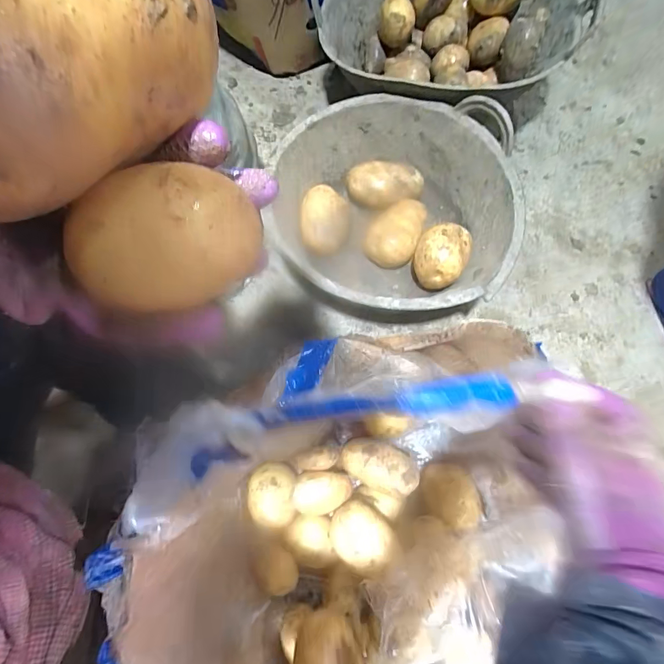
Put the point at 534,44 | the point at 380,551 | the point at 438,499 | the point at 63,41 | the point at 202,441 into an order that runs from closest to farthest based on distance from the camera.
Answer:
1. the point at 63,41
2. the point at 202,441
3. the point at 380,551
4. the point at 438,499
5. the point at 534,44

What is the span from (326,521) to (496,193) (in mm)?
550

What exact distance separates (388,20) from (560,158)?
41.7 centimetres

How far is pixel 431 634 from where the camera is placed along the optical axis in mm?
406

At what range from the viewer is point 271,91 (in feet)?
2.558

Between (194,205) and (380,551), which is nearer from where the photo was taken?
(194,205)

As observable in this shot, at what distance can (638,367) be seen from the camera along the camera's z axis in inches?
24.33

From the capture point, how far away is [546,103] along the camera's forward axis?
763 mm

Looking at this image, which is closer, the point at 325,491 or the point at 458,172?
the point at 325,491

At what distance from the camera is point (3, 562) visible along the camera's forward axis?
0.960ft

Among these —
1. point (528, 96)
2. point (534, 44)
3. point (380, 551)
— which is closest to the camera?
point (380, 551)

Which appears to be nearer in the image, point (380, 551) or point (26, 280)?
point (26, 280)

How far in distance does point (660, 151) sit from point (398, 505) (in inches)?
32.77

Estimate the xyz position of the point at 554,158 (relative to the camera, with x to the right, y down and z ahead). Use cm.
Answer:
(44.0, -34.4, 73.3)

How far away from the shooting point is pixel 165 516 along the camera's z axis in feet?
0.928

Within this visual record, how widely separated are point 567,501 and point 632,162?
82.1 cm

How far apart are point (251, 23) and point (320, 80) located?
16.2cm

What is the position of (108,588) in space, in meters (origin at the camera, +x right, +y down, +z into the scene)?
(-0.176, 0.201, 0.291)

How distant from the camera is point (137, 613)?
312 mm

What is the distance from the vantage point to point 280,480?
50.7cm

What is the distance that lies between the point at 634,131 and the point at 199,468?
1.000 meters

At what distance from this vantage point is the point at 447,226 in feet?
1.913

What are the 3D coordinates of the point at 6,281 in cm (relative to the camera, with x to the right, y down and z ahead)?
(-12.5, -1.9, 14.2)
